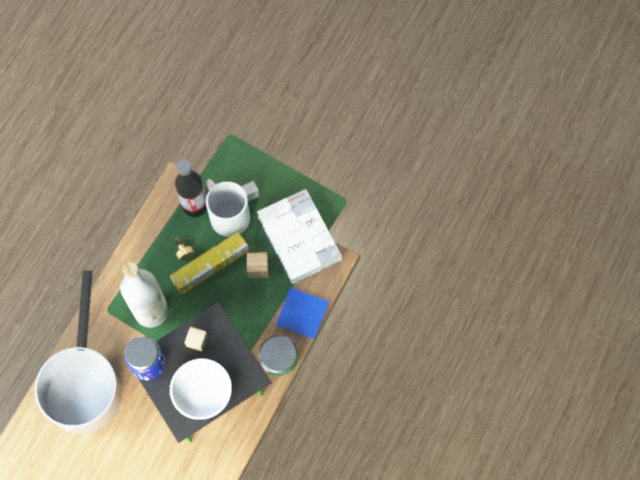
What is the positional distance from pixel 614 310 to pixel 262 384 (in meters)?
1.571

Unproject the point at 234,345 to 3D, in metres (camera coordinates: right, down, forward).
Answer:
(-0.178, 0.219, 2.365)

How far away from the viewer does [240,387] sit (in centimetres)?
233.6

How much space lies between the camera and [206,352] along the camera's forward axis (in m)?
2.361

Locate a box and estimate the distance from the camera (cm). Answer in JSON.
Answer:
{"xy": [209, 263], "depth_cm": 253.5}

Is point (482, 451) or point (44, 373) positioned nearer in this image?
point (44, 373)

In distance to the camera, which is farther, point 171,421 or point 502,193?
point 502,193

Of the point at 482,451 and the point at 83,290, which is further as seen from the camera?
the point at 482,451

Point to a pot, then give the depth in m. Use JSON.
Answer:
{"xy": [79, 380], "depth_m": 2.489}

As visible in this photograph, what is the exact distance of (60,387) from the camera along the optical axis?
2.484 m

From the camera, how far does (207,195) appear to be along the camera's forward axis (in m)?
2.518

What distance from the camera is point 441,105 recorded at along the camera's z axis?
375.5cm

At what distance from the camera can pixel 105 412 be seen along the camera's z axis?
237.9 cm

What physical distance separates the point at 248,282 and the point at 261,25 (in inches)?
60.20

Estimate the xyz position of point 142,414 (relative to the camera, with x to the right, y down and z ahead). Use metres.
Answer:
(-0.385, 0.379, 2.468)

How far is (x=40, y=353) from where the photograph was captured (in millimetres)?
3478

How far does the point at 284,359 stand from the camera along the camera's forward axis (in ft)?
8.113

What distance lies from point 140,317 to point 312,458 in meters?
1.092

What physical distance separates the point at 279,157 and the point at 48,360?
1455 millimetres
